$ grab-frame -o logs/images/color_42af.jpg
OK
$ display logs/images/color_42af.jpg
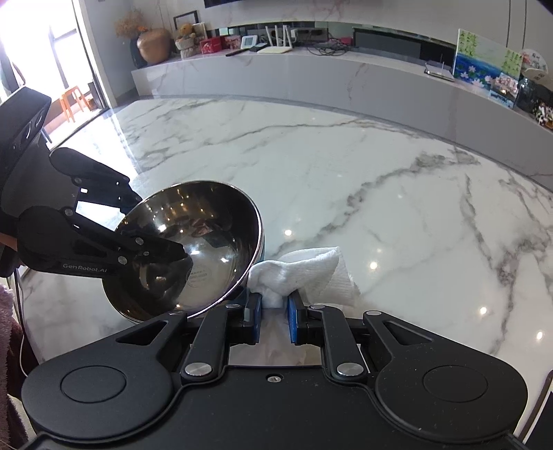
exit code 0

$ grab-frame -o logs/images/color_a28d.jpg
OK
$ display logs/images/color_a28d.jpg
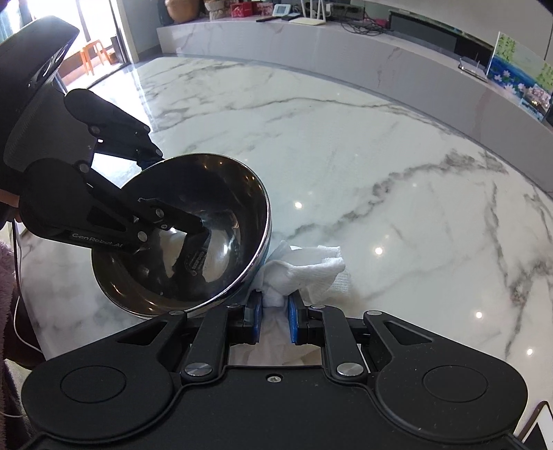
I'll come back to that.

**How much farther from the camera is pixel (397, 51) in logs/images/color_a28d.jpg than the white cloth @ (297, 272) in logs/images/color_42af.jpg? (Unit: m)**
0.786m.

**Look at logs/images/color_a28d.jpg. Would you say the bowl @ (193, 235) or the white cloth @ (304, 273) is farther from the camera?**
The bowl.

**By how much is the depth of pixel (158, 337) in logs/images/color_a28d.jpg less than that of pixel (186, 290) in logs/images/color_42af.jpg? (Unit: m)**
0.141m.

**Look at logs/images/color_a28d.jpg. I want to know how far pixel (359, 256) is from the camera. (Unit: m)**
0.217m.

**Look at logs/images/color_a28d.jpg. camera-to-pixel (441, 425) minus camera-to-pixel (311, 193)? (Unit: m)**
-0.227m.

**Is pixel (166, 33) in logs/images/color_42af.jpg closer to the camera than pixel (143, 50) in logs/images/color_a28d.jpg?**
Yes.

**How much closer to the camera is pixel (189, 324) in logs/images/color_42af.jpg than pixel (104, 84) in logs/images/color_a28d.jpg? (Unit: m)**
1.645m.

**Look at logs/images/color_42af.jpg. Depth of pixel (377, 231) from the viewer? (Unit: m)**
0.252m.

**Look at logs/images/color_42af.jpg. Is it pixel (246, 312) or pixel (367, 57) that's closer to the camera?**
Pixel (246, 312).

